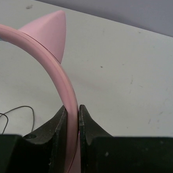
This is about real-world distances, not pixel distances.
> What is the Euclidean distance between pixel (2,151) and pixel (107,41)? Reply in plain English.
About 58.6 centimeters apart.
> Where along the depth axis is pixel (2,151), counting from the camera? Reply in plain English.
Somewhere near 3.1 centimeters.
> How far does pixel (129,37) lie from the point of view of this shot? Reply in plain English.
The depth is 57.9 centimeters.
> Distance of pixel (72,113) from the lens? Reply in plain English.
The camera is 12.2 centimeters from pixel (72,113).
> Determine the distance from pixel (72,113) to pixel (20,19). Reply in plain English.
Roughly 70.5 centimeters.
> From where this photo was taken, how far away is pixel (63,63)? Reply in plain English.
Roughly 55.3 centimeters.
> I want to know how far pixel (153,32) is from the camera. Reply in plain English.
Depth: 58.0 centimeters.
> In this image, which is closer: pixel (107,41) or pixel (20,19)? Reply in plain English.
Pixel (107,41), by the look of it.
